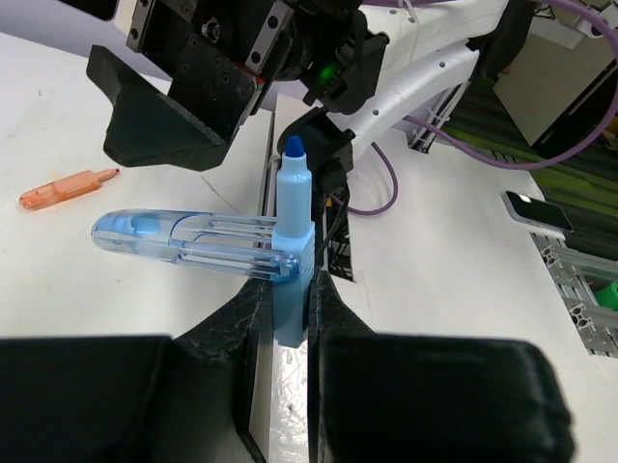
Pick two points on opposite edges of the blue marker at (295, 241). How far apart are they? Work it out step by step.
True span ≈ 1.4 cm
Opposite edges: (272, 241), (314, 241)
Apparent span = 314 − 272 = 42 px
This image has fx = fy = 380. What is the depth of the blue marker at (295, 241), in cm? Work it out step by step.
Depth = focal length × true span / apparent span = 380 × 1.4 / 42 = 12.7 cm
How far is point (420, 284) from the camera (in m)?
0.539
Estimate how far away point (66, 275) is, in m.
0.384
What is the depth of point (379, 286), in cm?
51.2
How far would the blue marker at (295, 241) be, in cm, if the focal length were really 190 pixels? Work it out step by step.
Depth = focal length × true span / apparent span = 190 × 1.4 / 42 = 6.3 cm
